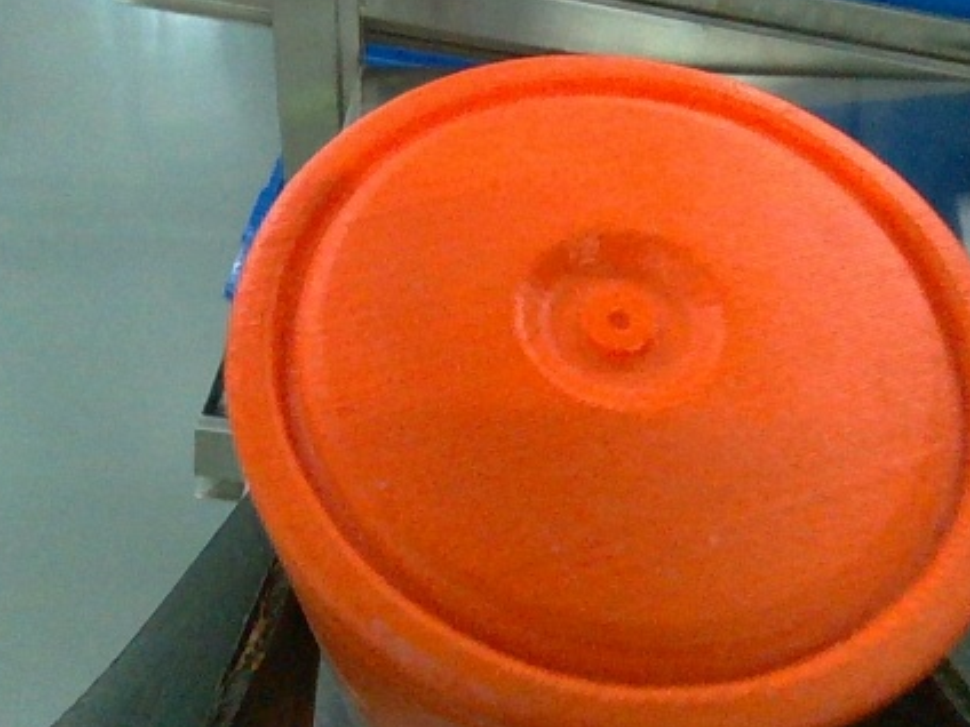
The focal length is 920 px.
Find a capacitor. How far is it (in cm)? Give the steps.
Position in the image: (623, 428)
Edge pixels: (285, 569), (966, 253)
Span in the image = sqrt((966 - 285)**2 + (569 - 253)**2) = 751 px
Physical span ~ 5.3 cm
Distance = focal length * physical span / span in the image = 920 * 5.3 / 751 = 6.5 cm
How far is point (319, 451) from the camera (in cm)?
6.2
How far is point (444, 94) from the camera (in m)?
0.068
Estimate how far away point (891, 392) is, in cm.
6.2
